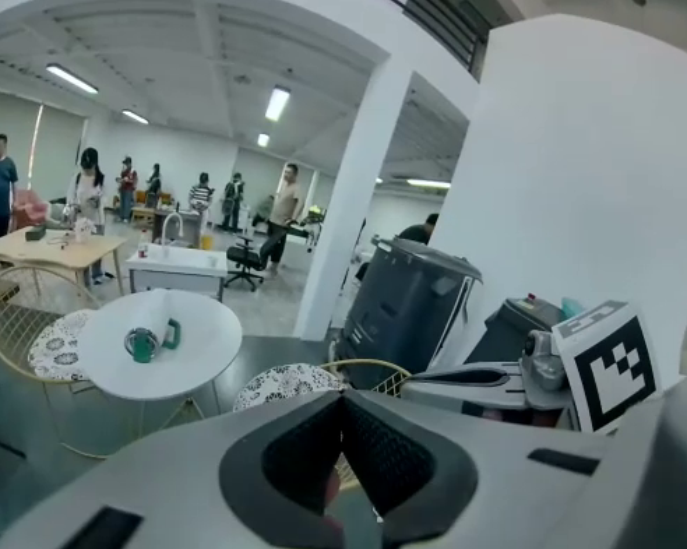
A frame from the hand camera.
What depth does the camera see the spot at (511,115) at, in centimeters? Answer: 120.4 cm from the camera.
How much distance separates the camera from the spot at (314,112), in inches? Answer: Looks like 115.1 in.
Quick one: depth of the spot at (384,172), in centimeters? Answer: I'd estimate 493.3 cm.
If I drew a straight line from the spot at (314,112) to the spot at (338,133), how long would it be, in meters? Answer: I'd say 0.690 m.
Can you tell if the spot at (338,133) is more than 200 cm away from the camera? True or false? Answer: true
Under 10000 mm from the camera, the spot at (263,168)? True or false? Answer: true
